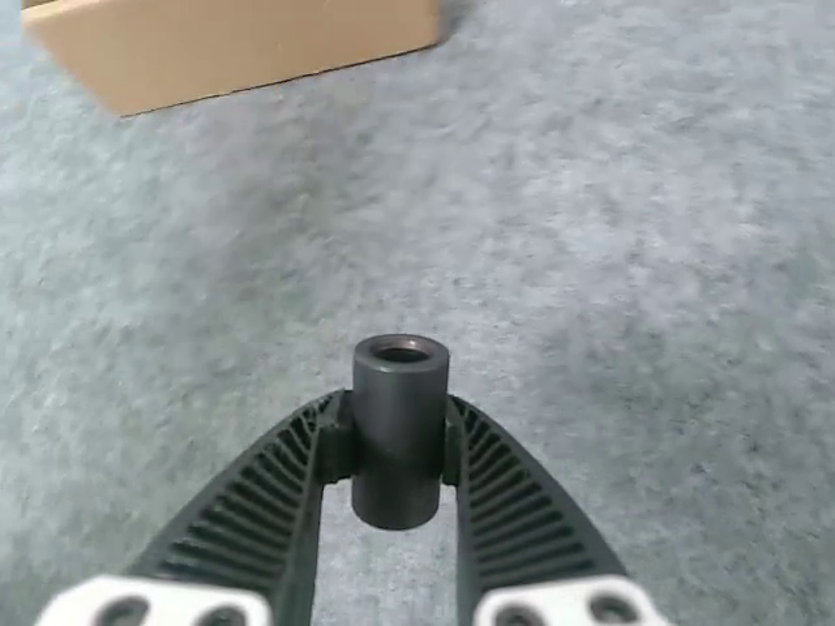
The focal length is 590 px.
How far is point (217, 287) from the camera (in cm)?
27.0
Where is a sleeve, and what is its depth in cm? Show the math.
Location: (399, 437)
Edges: (394, 530), (402, 334)
Apparent span = √((402 - 394)² + (530 - 334)²) = 196 px
True span ≈ 4.2 cm
Distance from the camera = focal length × true span / apparent span = 590 × 4.2 / 196 = 12.6 cm
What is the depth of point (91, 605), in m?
0.070
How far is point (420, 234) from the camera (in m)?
0.259
